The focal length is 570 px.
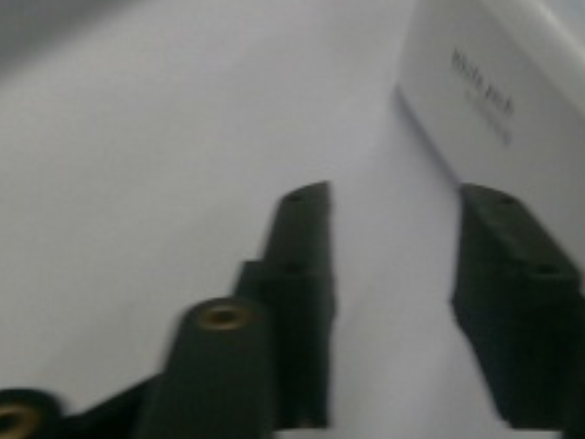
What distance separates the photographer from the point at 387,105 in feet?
0.627

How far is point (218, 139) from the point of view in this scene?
0.175 metres

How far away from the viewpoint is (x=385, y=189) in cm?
17.1

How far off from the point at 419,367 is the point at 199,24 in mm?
137

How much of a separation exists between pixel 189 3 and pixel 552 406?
0.590 feet

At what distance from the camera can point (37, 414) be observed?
0.219ft

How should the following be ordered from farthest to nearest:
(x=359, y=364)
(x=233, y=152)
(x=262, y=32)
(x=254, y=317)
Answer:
(x=262, y=32)
(x=233, y=152)
(x=359, y=364)
(x=254, y=317)

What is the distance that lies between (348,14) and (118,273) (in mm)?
131

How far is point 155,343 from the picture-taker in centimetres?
13.8

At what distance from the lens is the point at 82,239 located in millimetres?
152

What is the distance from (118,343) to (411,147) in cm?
10.5

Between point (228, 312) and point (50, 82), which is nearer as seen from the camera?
point (228, 312)

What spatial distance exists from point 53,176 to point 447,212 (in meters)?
0.112

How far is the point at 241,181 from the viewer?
0.549 feet

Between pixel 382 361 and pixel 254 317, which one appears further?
pixel 382 361

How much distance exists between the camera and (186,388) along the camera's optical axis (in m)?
0.066

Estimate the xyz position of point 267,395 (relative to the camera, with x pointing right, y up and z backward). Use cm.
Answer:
(-0.3, -2.1, -6.6)

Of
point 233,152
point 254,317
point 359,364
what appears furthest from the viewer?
point 233,152

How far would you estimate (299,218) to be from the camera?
0.100m

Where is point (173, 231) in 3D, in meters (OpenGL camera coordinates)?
(-0.031, -0.003, -0.156)

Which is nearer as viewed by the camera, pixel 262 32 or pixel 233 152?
pixel 233 152

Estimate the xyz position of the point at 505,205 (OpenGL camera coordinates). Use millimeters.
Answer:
(40, 3, -104)
